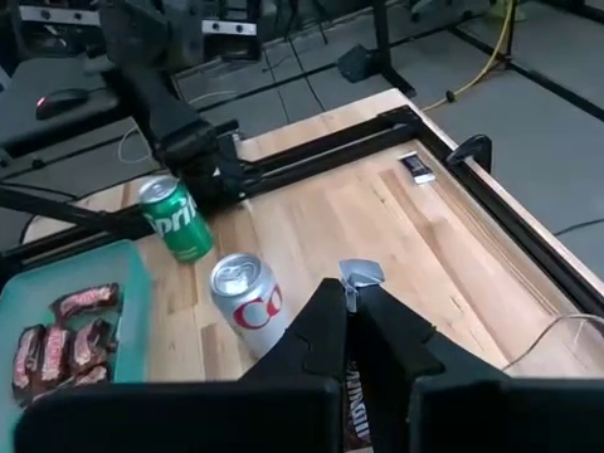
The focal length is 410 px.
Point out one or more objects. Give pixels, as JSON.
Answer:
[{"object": "small silver-wrapped candy", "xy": [364, 273]}]

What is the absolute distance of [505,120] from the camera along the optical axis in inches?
80.51

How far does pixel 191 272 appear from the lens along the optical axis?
1.957 ft

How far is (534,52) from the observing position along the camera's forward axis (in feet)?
7.997

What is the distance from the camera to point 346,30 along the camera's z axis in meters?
3.335

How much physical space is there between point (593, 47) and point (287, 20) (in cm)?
224.4

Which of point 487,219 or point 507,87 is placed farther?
point 507,87

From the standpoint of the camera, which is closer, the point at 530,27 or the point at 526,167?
the point at 526,167

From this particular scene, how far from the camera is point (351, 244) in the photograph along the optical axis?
56.0cm

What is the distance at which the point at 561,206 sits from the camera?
5.182 ft

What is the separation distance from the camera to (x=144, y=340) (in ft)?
1.680

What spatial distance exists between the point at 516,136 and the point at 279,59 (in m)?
2.006

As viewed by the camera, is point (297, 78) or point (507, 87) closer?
point (507, 87)

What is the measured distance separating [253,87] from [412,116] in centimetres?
249.3

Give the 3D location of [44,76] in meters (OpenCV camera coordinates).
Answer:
(-0.740, -0.433, 1.189)

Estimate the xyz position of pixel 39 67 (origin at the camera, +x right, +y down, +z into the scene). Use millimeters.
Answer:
(-803, -488, 1265)

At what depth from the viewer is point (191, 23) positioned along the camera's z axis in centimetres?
33.5

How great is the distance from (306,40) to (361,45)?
0.751 m
